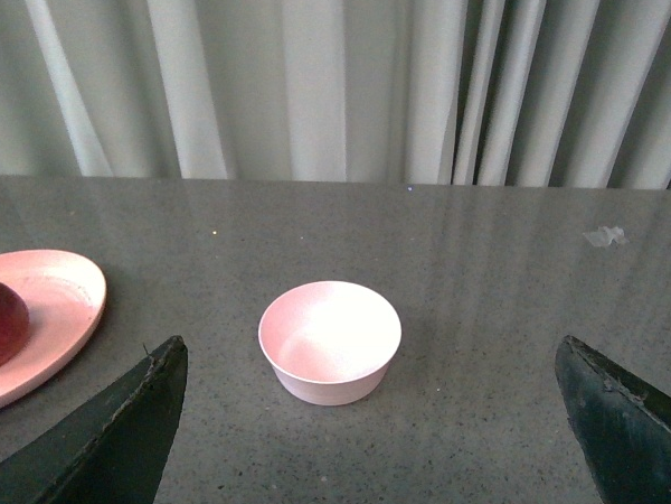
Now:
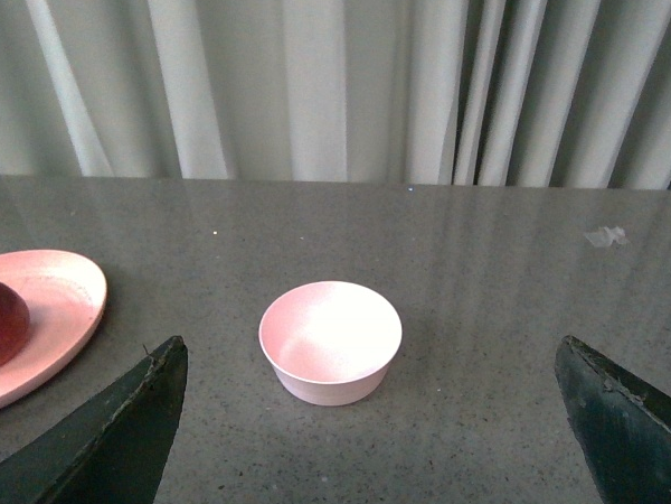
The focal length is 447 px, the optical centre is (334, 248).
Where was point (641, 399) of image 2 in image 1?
on the gripper
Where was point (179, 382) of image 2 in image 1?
on the gripper
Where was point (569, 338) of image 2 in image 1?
on the gripper
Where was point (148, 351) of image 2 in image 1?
on the gripper
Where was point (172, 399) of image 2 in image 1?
on the gripper
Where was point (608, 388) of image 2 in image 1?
on the gripper
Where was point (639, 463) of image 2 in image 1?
on the gripper
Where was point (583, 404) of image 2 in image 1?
on the gripper
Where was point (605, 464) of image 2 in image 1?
on the gripper
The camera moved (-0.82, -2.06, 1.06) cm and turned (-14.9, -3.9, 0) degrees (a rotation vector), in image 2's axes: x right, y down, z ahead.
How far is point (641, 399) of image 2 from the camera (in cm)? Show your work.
Match in image 1: it moves with the camera, so can't triangulate
Estimated depth ~ 7.6 cm
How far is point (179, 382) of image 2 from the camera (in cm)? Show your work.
Match in image 1: it moves with the camera, so can't triangulate
Estimated depth ~ 9.4 cm
